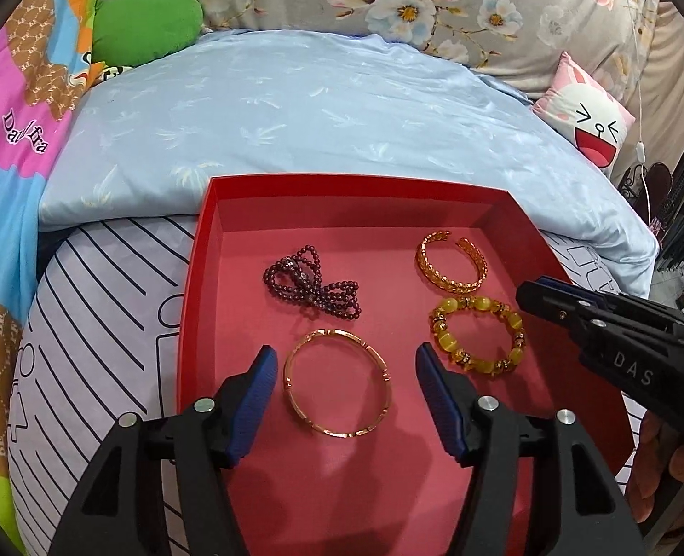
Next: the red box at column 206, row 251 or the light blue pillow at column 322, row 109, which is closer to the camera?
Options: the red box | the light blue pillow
the red box
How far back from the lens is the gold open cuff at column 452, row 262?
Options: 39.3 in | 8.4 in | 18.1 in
8.4 in
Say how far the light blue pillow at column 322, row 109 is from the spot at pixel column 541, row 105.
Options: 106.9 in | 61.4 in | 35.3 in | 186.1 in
35.3 in
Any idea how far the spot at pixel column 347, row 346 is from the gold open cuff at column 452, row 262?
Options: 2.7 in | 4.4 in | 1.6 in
4.4 in
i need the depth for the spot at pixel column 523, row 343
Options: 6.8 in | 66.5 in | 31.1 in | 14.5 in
6.8 in
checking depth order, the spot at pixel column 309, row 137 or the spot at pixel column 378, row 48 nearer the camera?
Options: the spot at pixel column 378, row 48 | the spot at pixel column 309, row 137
the spot at pixel column 309, row 137
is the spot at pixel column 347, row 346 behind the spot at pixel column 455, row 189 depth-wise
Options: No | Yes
No
